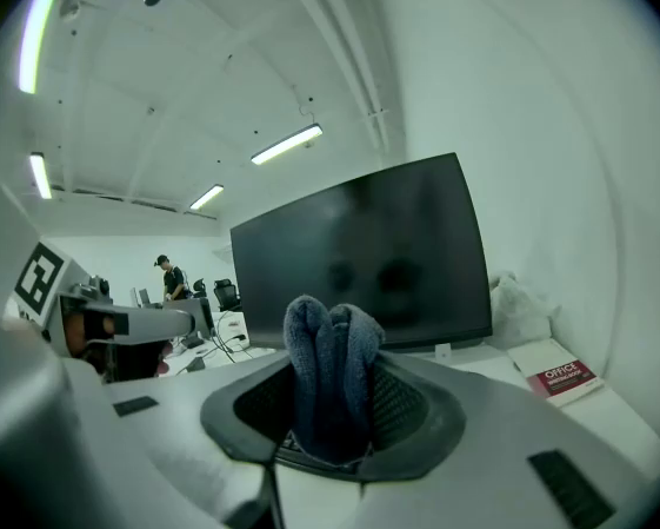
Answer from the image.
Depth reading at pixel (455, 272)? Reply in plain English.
27.7 cm, roughly.
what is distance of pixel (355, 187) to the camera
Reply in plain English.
Approximately 34.0 cm.
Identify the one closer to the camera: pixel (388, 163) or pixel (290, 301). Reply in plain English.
Pixel (290, 301) is closer.
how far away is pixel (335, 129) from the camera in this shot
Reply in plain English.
Roughly 263.6 cm.
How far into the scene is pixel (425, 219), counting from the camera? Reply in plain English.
Close to 29.3 cm.
